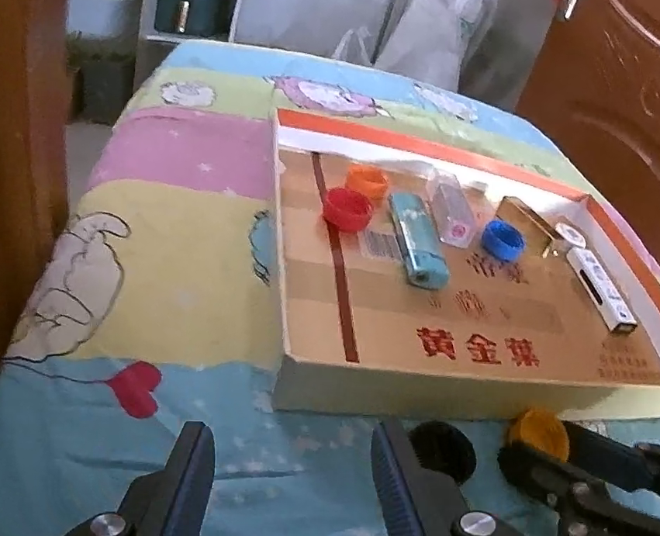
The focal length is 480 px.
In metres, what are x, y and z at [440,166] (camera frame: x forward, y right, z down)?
(0.373, 0.090, -0.083)

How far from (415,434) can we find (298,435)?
4.7 centimetres

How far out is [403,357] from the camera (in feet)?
0.724

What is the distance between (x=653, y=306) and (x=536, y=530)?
23.8cm

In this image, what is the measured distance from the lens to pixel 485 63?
1583 millimetres

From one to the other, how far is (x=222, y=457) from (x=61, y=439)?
59 mm

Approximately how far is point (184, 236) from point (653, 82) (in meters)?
0.885

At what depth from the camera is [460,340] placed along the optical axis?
24.0cm

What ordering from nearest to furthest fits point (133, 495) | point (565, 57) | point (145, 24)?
point (133, 495) < point (565, 57) < point (145, 24)

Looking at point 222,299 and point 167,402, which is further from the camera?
point 222,299

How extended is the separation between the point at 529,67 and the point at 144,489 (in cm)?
172.3

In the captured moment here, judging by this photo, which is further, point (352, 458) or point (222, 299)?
point (222, 299)

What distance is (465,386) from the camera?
0.597 ft

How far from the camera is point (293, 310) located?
0.222 m

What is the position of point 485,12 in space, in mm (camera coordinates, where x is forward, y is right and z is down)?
(1447, 557, -908)

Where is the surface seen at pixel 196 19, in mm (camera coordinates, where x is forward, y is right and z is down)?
(1509, -461, -906)

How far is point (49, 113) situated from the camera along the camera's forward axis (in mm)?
188

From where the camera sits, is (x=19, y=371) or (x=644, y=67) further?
(x=644, y=67)

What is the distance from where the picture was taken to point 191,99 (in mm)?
393

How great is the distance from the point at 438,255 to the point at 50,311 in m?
0.201

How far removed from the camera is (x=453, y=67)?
4.624ft

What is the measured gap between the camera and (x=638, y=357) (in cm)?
28.2

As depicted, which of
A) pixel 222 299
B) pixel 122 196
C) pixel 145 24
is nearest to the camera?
pixel 222 299
